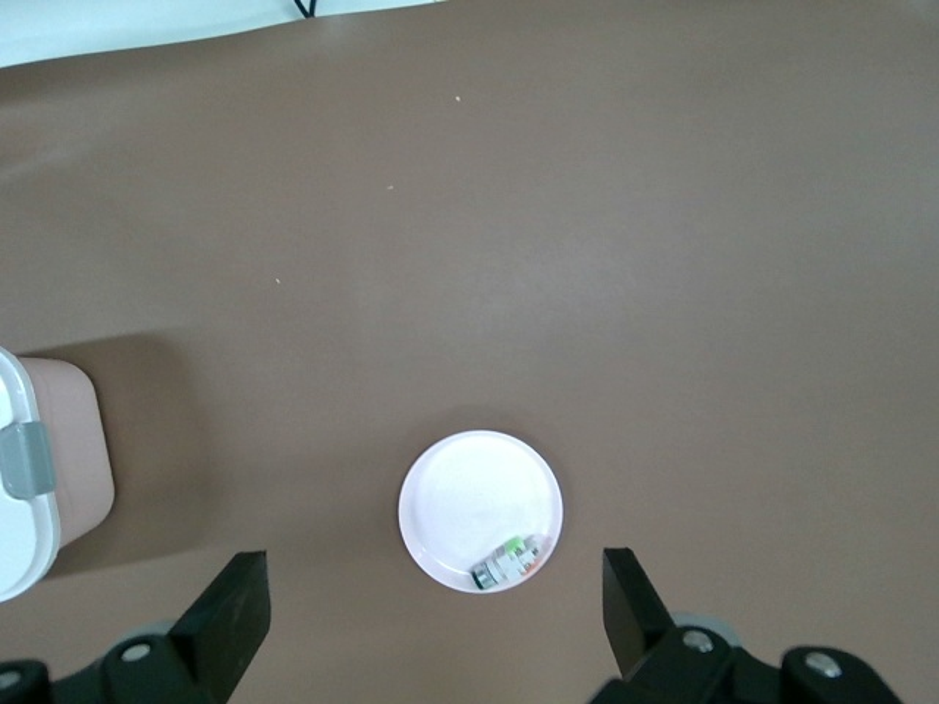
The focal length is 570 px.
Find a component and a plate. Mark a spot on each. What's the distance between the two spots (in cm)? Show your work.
Component: pixel (511, 559), depth ≈ 63.3 cm
Plate: pixel (462, 499), depth ≈ 65.4 cm
Gap in the image plane ≈ 8.3 cm
Depth gap = 65.4 - 63.3 = 2.1 cm
Total distance = √(gap in the image plane² + depth gap²) = √(8.3² + 2.1²) = 8.6 cm
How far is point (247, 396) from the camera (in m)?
0.65
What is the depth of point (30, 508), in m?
0.50
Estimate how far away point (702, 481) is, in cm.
66.2
